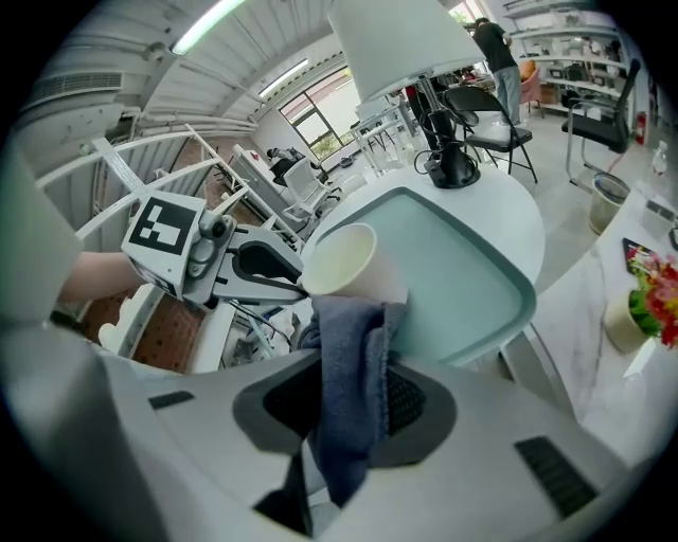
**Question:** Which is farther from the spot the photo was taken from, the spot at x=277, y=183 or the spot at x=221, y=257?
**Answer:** The spot at x=277, y=183

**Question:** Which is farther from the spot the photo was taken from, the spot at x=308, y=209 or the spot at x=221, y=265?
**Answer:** The spot at x=308, y=209

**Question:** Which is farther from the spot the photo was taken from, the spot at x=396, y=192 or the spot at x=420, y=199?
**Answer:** The spot at x=396, y=192

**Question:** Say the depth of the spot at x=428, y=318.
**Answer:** 0.150 metres

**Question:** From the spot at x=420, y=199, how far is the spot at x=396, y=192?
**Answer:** 0.080 metres

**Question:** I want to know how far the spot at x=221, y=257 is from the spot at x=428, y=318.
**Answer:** 0.226 metres

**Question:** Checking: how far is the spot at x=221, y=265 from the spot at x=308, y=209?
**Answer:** 1.660 metres

